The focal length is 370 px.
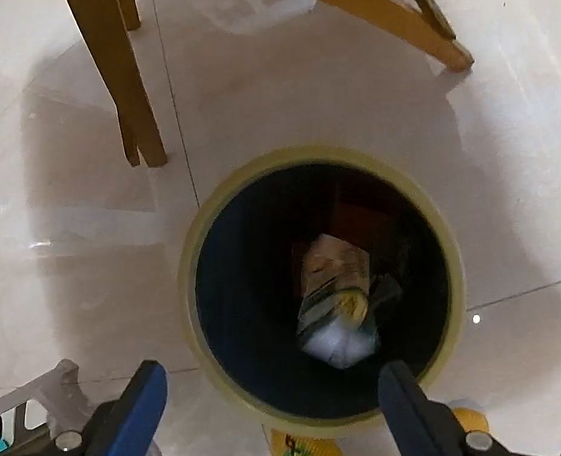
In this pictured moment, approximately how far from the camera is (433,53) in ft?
1.283

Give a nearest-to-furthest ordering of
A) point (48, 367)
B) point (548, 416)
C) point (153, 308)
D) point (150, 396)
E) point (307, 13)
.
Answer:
point (150, 396)
point (548, 416)
point (307, 13)
point (153, 308)
point (48, 367)

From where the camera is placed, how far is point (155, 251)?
1.980ft

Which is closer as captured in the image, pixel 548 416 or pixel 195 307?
pixel 195 307

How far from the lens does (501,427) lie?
41.8cm

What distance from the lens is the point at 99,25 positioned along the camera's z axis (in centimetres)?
21.8

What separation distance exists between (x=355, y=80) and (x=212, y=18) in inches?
11.24

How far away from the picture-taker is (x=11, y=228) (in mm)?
739

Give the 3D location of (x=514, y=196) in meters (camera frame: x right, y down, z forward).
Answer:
(0.315, -0.051, 0.428)

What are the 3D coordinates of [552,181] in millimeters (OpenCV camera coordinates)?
(376, -76, 410)

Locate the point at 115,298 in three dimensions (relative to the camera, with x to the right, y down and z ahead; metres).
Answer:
(-0.307, 0.126, 0.631)

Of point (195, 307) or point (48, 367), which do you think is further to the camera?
point (48, 367)

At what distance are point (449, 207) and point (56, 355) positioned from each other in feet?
2.690

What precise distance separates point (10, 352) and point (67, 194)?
474 mm

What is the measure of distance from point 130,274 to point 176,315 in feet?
0.384

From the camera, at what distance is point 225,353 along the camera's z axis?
1.043 feet

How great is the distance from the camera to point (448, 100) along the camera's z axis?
0.459 meters

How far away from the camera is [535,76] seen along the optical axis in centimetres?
41.4

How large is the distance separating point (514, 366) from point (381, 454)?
0.244 m

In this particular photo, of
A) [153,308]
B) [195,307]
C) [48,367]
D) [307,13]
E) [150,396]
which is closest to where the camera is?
[150,396]

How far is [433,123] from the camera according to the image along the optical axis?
466 millimetres

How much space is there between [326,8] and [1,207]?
87.1 centimetres

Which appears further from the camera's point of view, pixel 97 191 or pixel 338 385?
pixel 97 191
